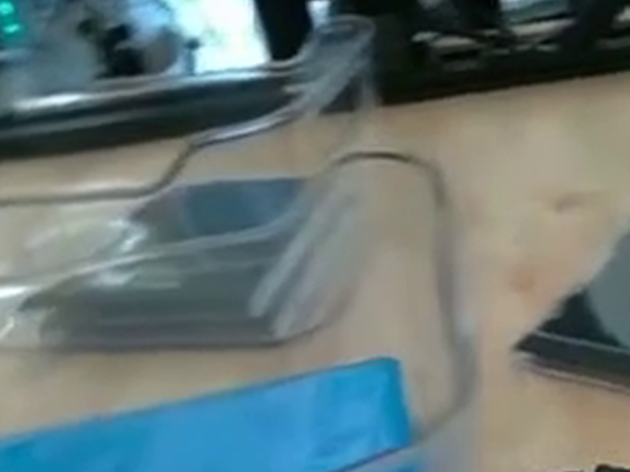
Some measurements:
The depth gap between the spot at pixel [590, 361] and the farther spot at pixel [628, 85] is 10.9 inches.
The depth gap between the spot at pixel [448, 429] and the farther spot at pixel [227, 170] is 11.8 inches.
The depth gap between the spot at pixel [47, 266] and the farther spot at pixel [323, 55] is 6.1 inches.
From the spot at pixel [568, 4] to the spot at pixel [323, 55] it is 7.8 inches.
The spot at pixel [568, 4] has a depth from the camera of 27.4 inches.
